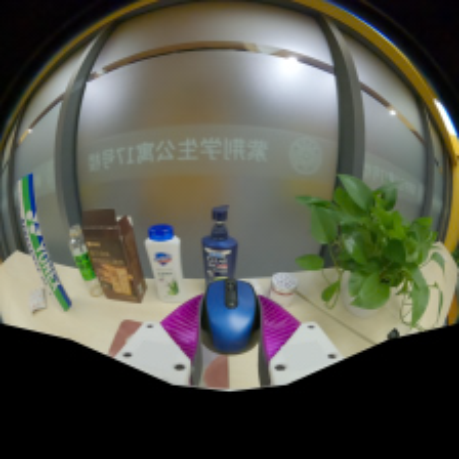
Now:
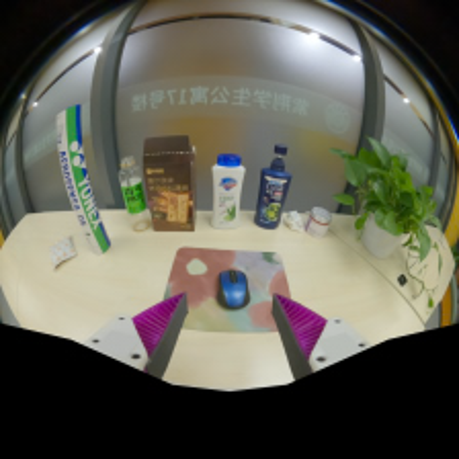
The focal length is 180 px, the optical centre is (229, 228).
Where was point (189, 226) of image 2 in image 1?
[135, 298]
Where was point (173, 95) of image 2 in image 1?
[121, 154]
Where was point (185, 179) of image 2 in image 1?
[119, 254]
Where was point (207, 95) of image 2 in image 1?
[153, 151]
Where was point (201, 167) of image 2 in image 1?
hidden
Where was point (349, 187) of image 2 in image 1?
hidden
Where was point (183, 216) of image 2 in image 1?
[126, 288]
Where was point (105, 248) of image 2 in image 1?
[66, 308]
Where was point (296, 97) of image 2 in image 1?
[251, 139]
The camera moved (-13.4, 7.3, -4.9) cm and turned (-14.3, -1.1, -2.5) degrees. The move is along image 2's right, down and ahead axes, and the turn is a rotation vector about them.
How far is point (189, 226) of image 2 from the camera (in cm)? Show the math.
Match in image 1: (135, 298)
Lens distortion: too large to triangulate
Estimated depth ≈ 47.8 cm
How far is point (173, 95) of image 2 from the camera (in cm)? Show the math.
Match in image 1: (121, 154)
Lens distortion: too large to triangulate
Estimated depth ≈ 42.4 cm
